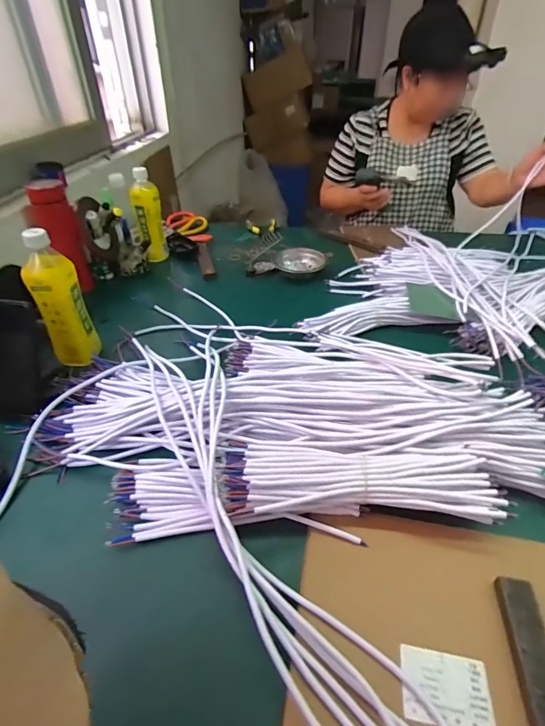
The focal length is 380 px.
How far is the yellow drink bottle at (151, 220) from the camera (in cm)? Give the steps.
Edge pixels: (135, 167), (162, 262)
Physical span ≈ 22.8 cm
Apparent span = sqrt((162 - 135)^2 + (262 - 167)^2) = 99 px
Depth = focal length * physical span / apparent span = 380 * 22.8 / 99 = 87.5 cm
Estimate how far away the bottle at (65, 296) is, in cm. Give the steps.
Edge pixels: (28, 228), (88, 365)
Physical span ≈ 21.7 cm
Apparent span = sqrt((88 - 28)^2 + (365 - 228)^2) = 150 px
Depth = focal length * physical span / apparent span = 380 * 21.7 / 150 = 55.0 cm
